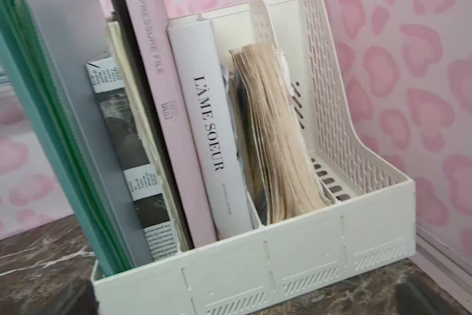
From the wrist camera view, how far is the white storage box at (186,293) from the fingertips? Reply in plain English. The gap between the jaw tips and the white storage box is about 23.2cm.
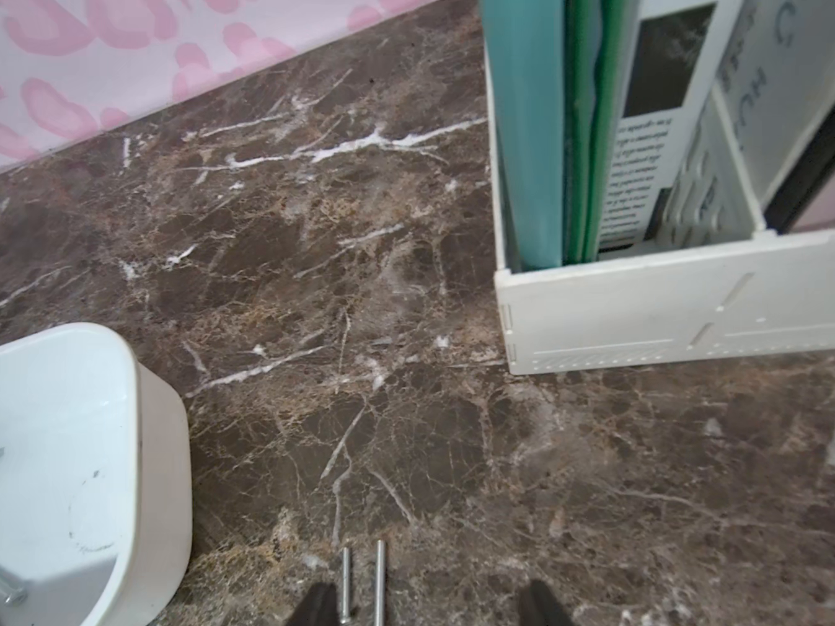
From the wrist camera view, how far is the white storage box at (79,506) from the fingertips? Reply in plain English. The gap between the jaw tips and the white storage box at (79,506) is about 27.8cm.
